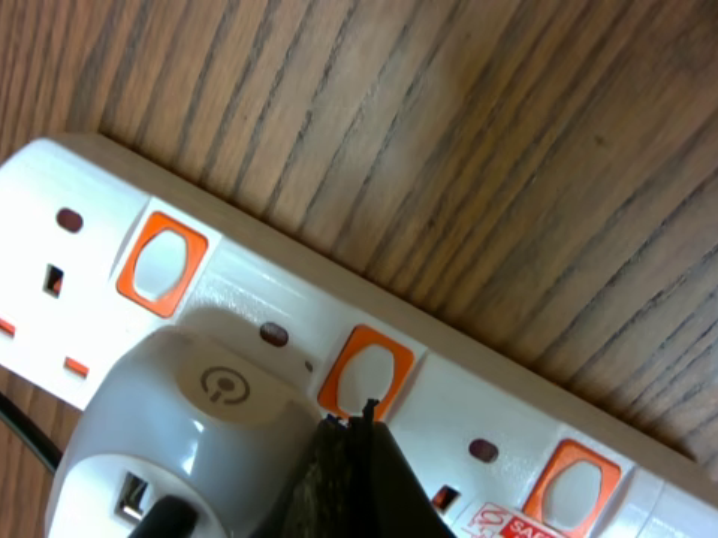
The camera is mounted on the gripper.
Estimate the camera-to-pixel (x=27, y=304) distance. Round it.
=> 12 centimetres
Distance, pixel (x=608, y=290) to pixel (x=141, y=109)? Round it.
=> 12 centimetres
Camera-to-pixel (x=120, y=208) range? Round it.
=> 11 centimetres
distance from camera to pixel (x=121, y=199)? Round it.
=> 11 centimetres
